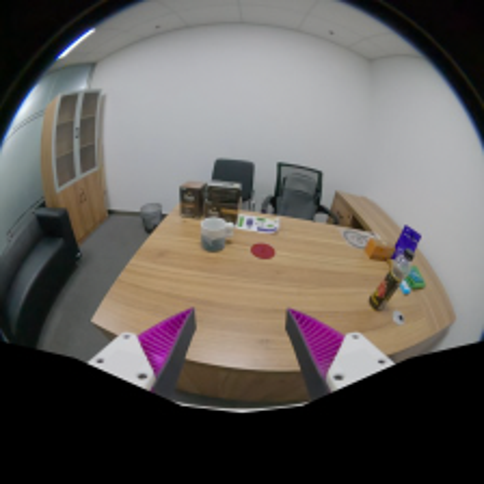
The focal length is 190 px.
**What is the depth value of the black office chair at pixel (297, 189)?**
146.0 centimeters.

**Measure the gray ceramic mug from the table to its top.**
8.9 centimeters.

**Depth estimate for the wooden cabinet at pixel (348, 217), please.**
133.7 centimeters.

